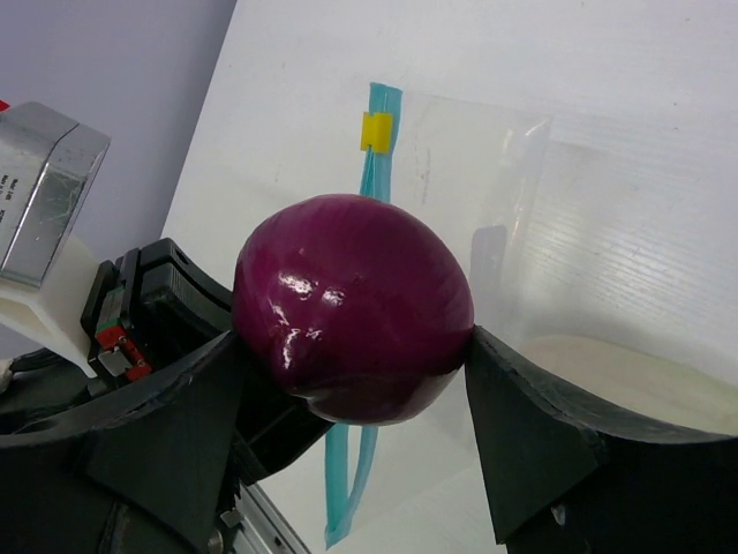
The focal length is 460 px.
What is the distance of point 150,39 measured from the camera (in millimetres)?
565

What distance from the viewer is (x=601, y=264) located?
0.922 ft

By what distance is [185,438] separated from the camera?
0.323 feet

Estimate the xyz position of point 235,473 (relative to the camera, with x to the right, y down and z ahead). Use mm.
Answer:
(-54, 78, 182)

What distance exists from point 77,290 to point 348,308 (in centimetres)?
9.6

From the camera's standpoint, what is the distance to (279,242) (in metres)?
0.125

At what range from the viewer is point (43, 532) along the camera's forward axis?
60mm

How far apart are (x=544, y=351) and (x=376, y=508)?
205 millimetres

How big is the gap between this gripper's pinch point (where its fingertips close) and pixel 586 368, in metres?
0.150

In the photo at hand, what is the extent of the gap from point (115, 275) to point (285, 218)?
80mm

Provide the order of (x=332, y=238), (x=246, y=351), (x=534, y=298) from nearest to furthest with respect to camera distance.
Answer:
(x=332, y=238), (x=246, y=351), (x=534, y=298)

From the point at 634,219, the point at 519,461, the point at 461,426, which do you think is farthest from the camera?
the point at 461,426

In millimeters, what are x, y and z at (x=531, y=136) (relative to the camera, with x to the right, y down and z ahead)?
(112, -101, 319)

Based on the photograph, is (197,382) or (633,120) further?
(633,120)

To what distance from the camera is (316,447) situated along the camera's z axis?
416mm

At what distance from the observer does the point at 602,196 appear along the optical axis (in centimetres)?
28.5

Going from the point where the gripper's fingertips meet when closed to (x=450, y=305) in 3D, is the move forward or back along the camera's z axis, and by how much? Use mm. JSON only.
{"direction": "back", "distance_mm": 21}

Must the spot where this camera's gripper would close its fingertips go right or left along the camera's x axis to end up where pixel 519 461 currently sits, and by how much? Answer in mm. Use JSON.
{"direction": "right", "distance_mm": 37}

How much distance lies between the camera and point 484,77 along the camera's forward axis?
0.346m

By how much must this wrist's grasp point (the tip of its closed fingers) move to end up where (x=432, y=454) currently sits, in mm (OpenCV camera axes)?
(51, 111, 191)

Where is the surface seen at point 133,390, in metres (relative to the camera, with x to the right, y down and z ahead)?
(-0.050, 0.023, 0.094)

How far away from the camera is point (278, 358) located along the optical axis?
118 millimetres

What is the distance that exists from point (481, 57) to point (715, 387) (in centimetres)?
27.4

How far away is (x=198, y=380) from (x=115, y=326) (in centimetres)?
4.6

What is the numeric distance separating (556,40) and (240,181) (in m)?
0.364

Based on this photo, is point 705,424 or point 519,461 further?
point 705,424

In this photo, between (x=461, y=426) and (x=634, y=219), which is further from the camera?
(x=461, y=426)
